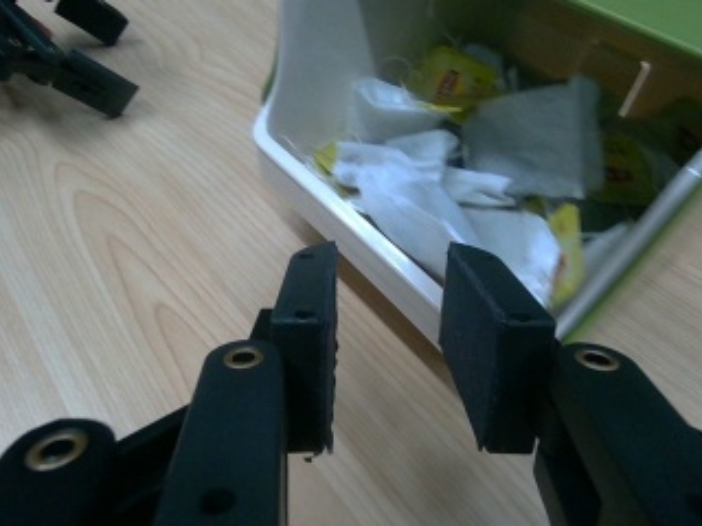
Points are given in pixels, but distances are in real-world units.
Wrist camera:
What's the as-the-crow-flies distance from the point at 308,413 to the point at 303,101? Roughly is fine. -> about 14 centimeters
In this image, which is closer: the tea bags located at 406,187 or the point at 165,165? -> the tea bags located at 406,187
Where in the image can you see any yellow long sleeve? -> not in view
